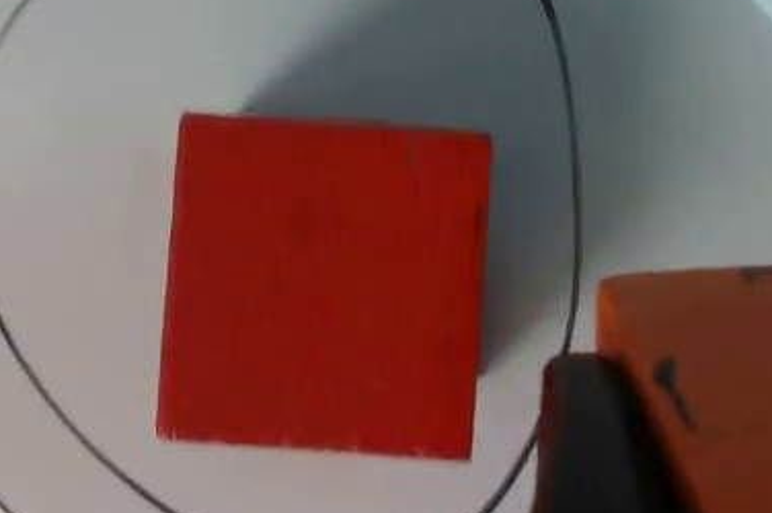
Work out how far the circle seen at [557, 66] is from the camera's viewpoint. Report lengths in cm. 25.3 cm, roughly.
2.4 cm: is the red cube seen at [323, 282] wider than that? Yes
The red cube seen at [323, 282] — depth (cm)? I'd estimate 19.3 cm.
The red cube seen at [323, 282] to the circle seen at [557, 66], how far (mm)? Roughly 81 mm.
